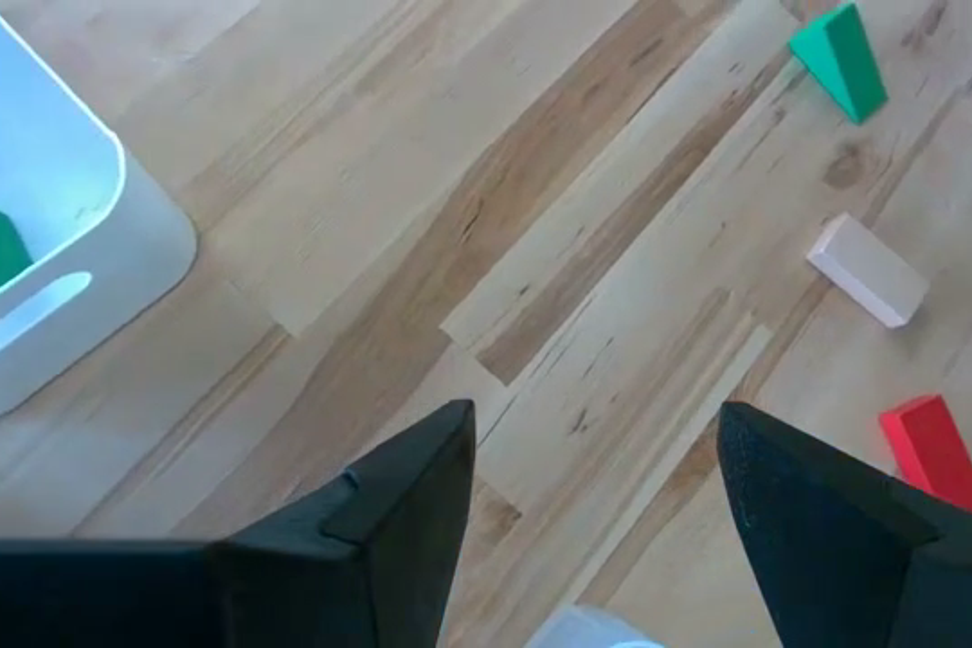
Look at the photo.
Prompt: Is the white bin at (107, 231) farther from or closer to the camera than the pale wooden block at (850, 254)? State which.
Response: closer

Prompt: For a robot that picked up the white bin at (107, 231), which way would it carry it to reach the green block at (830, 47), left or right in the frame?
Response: right

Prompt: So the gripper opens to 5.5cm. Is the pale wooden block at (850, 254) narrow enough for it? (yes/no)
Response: yes

